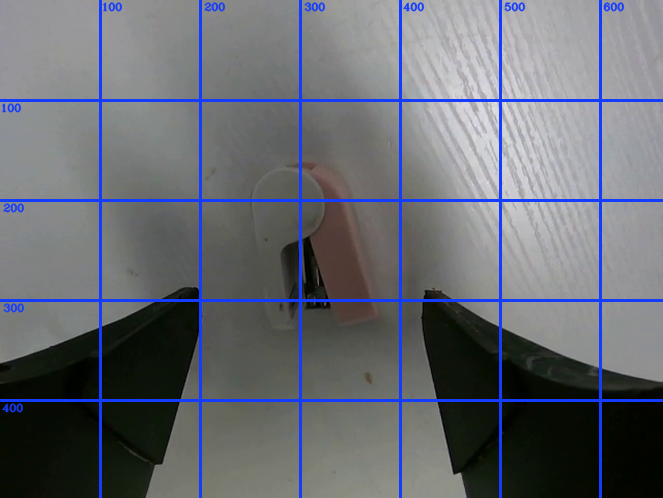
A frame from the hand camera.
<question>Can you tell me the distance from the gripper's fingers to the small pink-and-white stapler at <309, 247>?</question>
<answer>That's about 0.8 inches.</answer>
